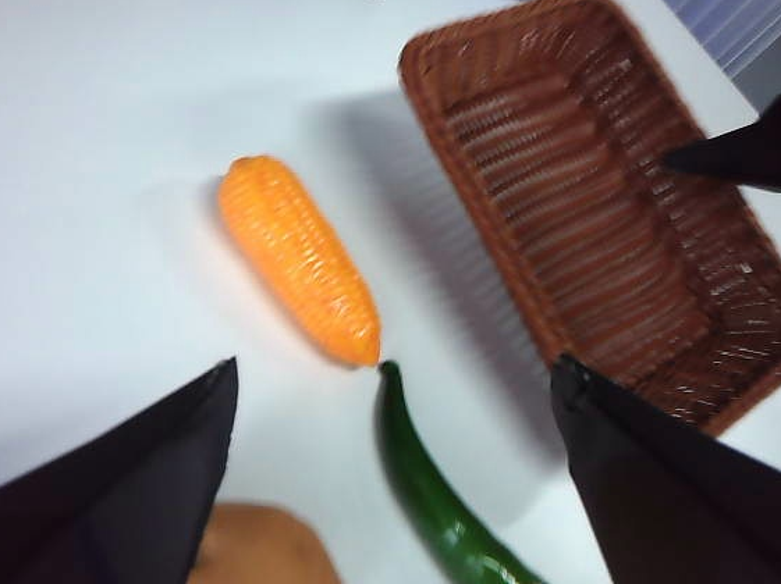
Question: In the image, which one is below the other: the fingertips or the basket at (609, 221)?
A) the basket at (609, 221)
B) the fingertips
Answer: B)

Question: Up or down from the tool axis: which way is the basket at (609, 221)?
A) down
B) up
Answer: A)

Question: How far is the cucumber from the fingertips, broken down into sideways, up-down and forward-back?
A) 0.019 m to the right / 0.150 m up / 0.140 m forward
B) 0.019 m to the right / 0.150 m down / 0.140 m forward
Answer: B)

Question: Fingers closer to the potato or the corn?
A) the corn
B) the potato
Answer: B)

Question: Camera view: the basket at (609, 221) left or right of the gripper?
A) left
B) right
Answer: B)

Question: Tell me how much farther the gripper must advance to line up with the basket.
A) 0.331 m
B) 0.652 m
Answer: A)

